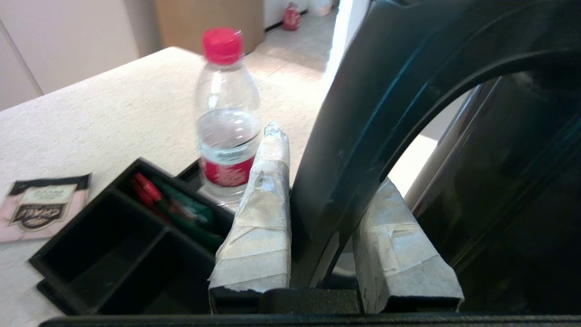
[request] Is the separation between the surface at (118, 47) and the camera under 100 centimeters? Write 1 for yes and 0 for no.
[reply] 0
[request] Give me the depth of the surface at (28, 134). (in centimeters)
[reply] About 43.9 centimeters.
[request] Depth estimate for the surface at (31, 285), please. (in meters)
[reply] About 0.280 meters.
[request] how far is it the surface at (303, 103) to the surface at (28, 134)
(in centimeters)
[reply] About 44.7 centimeters.
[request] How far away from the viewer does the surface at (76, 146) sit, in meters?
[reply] About 0.427 meters.
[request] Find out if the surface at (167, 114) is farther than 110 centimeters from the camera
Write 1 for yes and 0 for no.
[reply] 0
